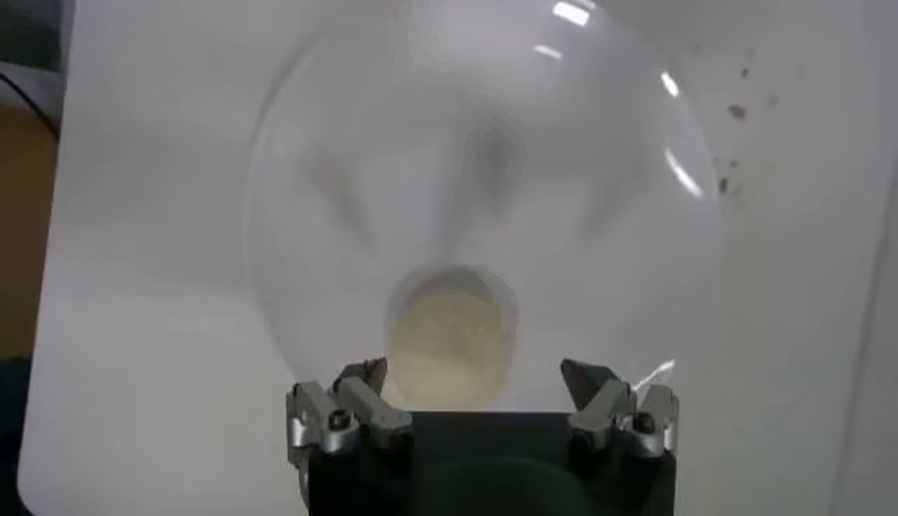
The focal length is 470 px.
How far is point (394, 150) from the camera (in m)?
0.301
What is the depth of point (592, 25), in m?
0.302
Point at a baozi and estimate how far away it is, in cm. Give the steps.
Position in the image: (448, 340)
Opposite edges: (390, 332), (504, 370)
Apparent size = sqrt((504 - 390)^2 + (370 - 332)^2) = 120 px
Real size ≈ 8.3 cm
Distance from the camera = focal length * real size / apparent size = 470 * 8.3 / 120 = 32.5 cm
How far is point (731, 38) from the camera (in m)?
0.335
